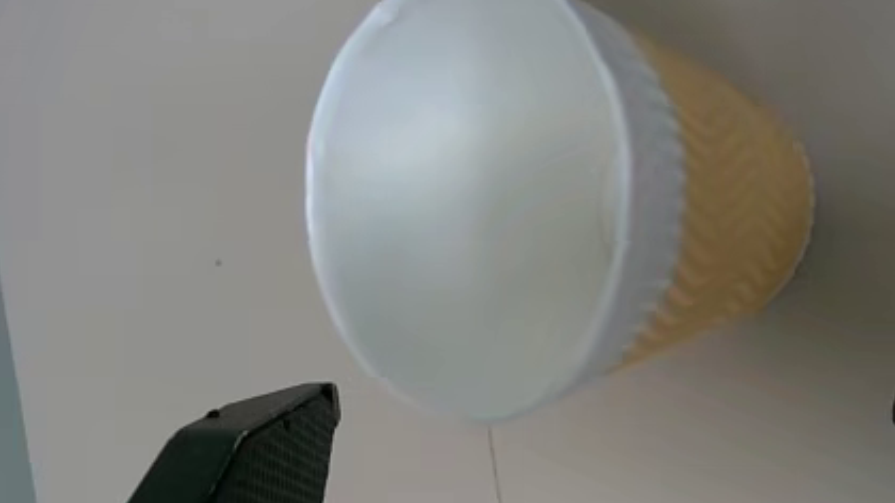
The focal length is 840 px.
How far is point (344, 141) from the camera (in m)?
0.152
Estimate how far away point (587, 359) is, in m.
0.129
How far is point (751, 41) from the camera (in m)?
0.191
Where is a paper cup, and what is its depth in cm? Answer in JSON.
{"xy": [659, 188], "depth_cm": 12.3}
